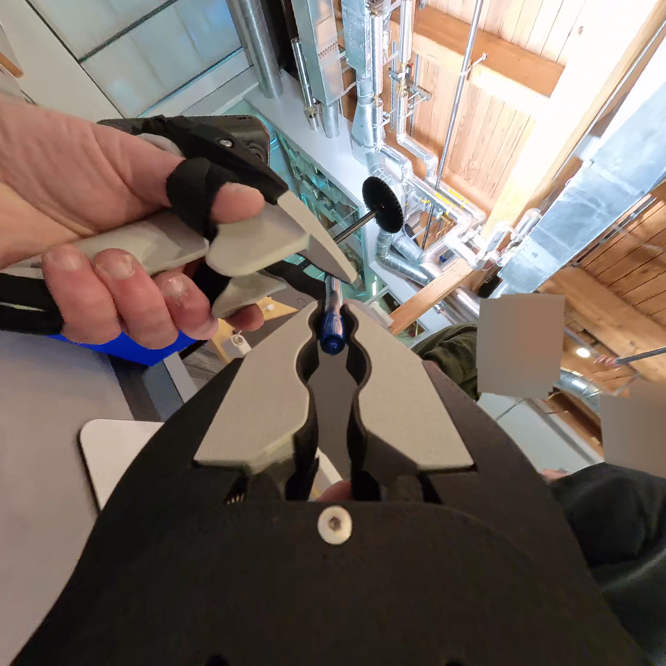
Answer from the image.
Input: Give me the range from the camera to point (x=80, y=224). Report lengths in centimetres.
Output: Its depth is about 13.0 cm.
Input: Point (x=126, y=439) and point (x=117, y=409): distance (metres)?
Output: I'd say 0.046 m.
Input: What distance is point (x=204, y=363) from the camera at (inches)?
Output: About 107.2 in from the camera.
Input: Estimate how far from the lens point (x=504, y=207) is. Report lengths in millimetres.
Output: Its depth is about 2328 mm.
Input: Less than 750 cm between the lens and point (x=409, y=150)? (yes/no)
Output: Yes
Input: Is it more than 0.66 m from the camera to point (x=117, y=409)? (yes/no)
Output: No
